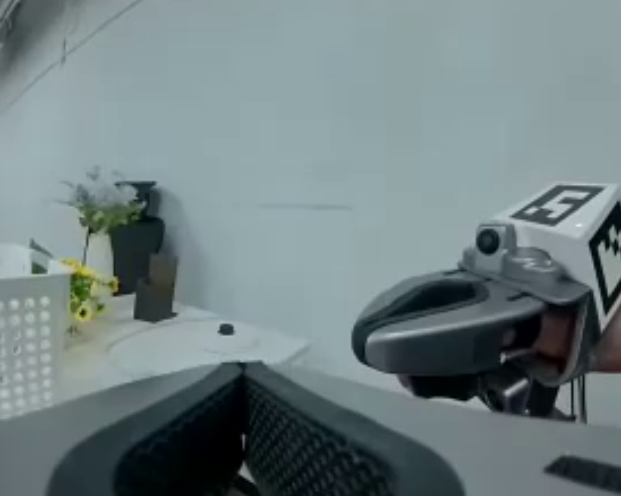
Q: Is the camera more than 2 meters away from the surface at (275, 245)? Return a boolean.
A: False
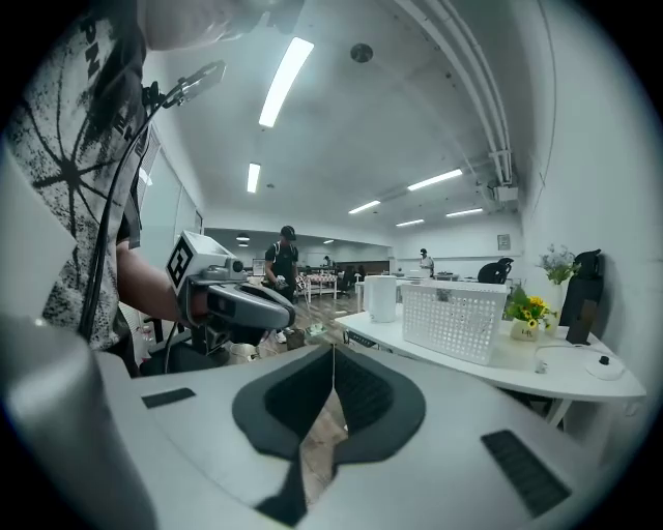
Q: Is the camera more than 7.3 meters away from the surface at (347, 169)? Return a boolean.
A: False
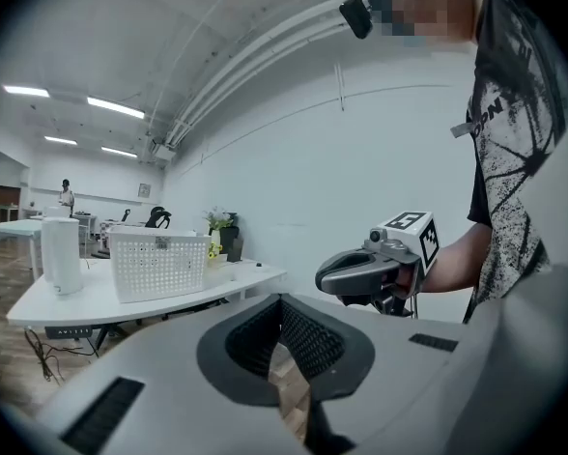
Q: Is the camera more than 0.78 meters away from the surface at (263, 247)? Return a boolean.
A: True
